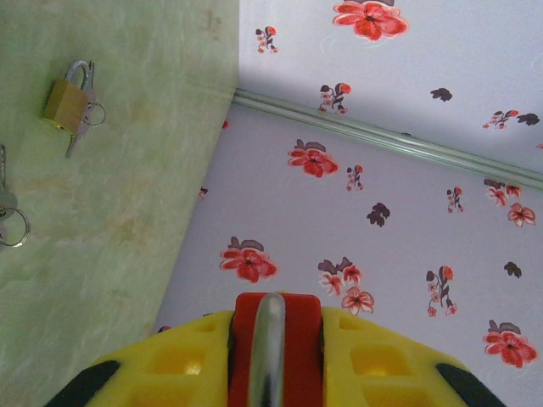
**How wide is the brass padlock, so I know how far to open the claw?**
0.9 inches

**What distance separates the brass padlock from the camera?**
7.5 inches

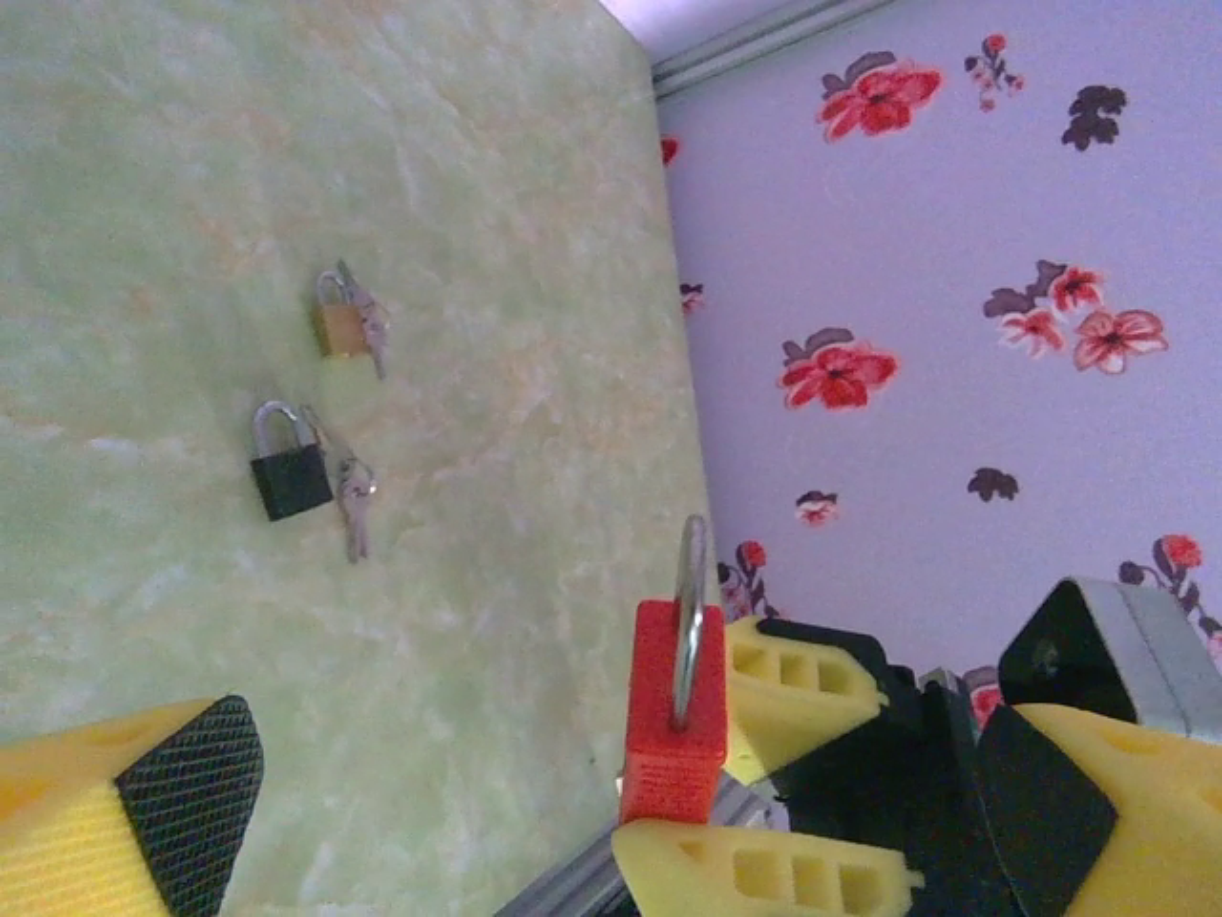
**How wide is the black padlock located at (x=291, y=478), so I know how far to open the claw?**
1.2 inches

**What distance separates the small brass padlock located at (x=337, y=316) from the camera?**
14.5 inches

